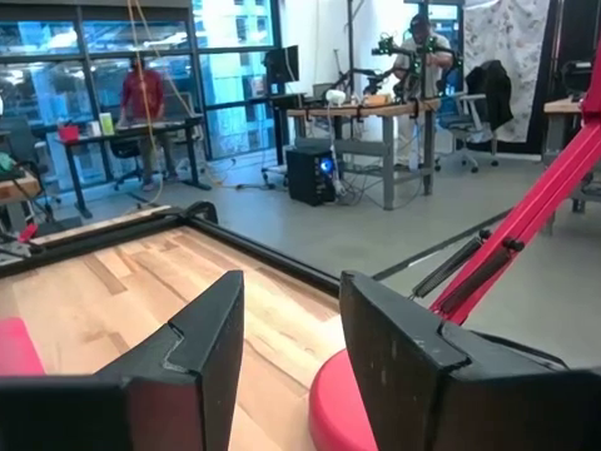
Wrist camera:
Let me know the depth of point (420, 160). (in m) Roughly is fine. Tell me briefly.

In this image, the depth of point (420, 160) is roughly 3.80 meters.

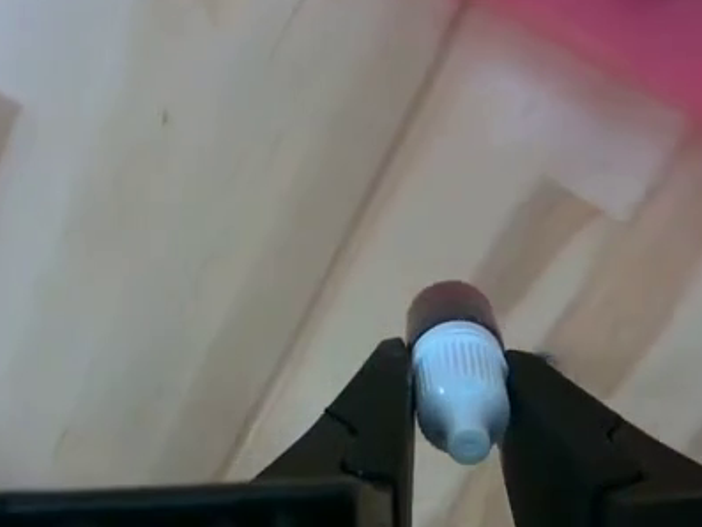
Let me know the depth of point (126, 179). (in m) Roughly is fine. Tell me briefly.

In this image, the depth of point (126, 179) is roughly 0.23 meters.

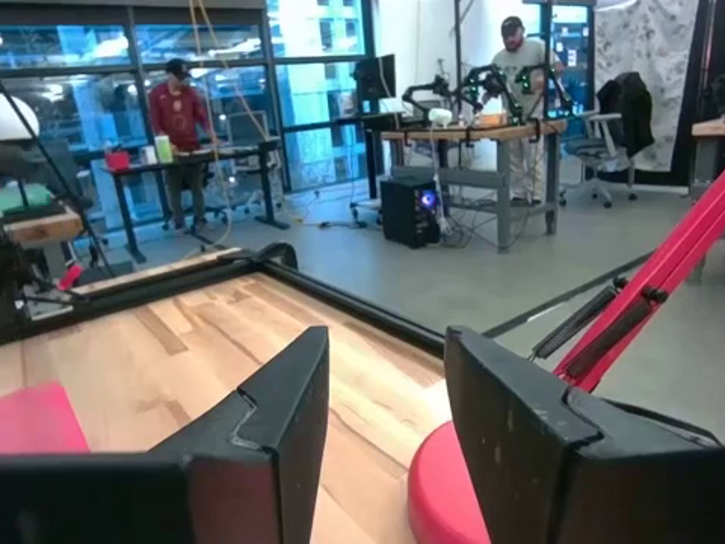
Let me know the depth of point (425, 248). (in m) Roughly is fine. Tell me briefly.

In this image, the depth of point (425, 248) is roughly 3.47 meters.

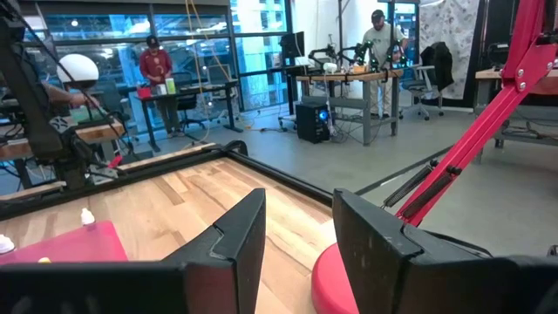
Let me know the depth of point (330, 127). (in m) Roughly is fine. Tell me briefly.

In this image, the depth of point (330, 127) is roughly 3.61 meters.

